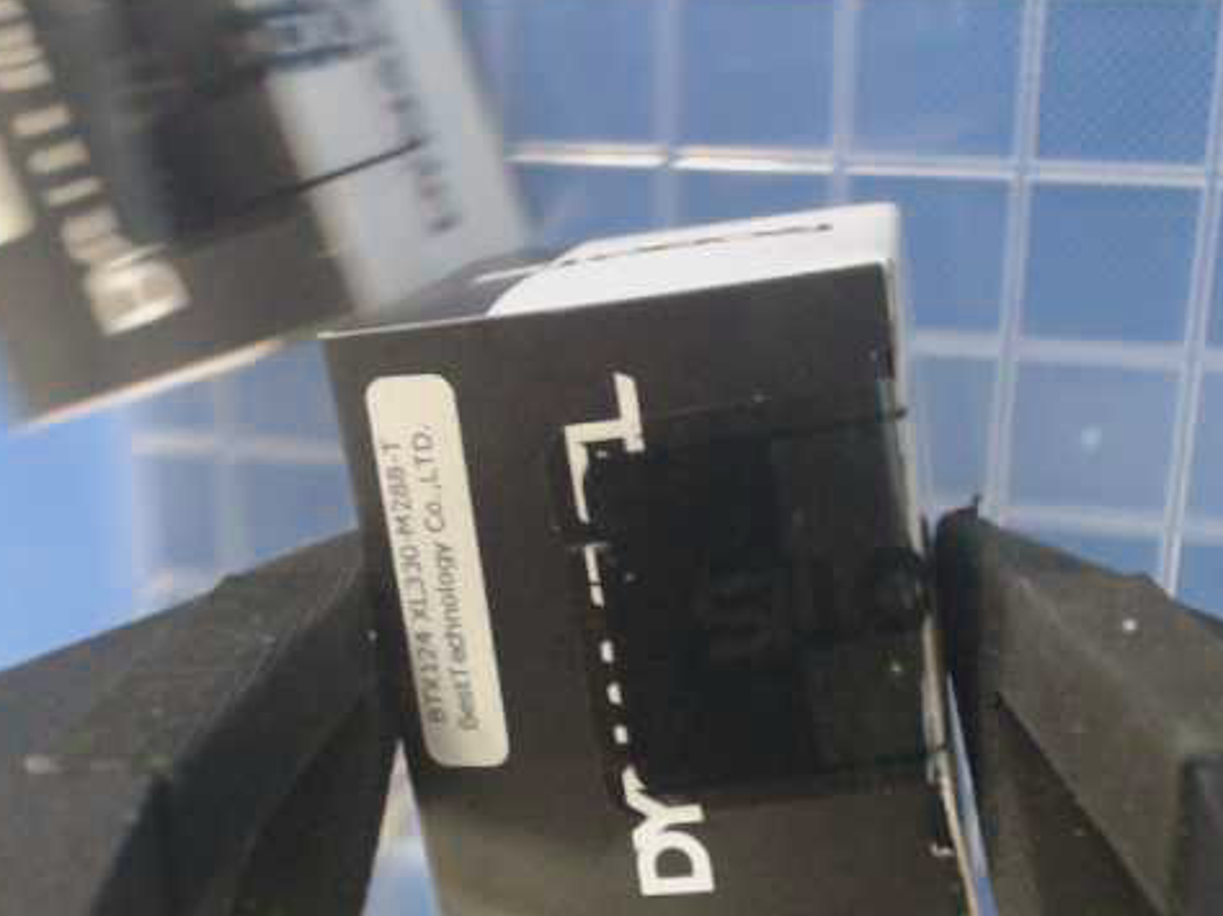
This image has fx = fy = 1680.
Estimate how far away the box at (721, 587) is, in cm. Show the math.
Real span ≈ 4.0 cm
Edges: (381, 625), (925, 565)
Span in pixels = √((925 − 381)² + (625 − 565)²) = 547 px
Distance = focal length × real span ÷ span in pixels = 1680 × 4.0 ÷ 547 = 12.3 cm
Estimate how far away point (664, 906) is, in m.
0.130
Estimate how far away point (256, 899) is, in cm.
12.3
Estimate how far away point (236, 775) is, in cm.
10.6
